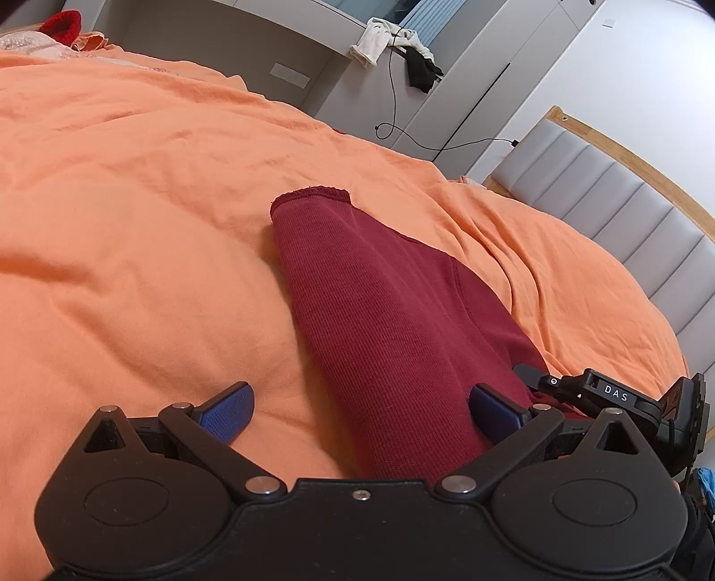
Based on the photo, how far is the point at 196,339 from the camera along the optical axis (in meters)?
0.14

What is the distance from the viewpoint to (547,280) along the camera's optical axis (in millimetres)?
493

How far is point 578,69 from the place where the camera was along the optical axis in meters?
1.26

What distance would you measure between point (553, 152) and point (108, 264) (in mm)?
1517

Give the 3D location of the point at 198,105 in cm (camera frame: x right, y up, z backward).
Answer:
(-20.6, 25.1, -31.2)

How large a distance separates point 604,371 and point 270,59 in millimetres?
2123

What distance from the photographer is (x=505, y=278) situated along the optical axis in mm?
423

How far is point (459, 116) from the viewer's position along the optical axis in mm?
1581

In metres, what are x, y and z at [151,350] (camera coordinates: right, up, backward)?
(-0.089, -0.015, -0.118)

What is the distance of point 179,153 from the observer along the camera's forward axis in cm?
22.0

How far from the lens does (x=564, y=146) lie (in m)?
1.11

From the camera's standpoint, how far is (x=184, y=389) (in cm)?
12.4

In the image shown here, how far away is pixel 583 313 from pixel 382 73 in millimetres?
1451

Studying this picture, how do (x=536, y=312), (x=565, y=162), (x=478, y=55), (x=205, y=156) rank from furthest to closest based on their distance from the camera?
1. (x=478, y=55)
2. (x=565, y=162)
3. (x=536, y=312)
4. (x=205, y=156)

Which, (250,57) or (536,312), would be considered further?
(250,57)

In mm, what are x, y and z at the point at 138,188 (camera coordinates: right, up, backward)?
(-154, 83, -175)

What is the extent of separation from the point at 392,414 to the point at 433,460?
0.02 m

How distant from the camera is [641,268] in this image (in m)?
0.82

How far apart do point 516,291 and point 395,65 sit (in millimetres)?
1459

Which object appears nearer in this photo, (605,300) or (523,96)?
(605,300)

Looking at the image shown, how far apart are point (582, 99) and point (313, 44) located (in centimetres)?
154.8

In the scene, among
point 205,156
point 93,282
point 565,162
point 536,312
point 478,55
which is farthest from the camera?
point 478,55

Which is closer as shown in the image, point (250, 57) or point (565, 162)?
point (565, 162)
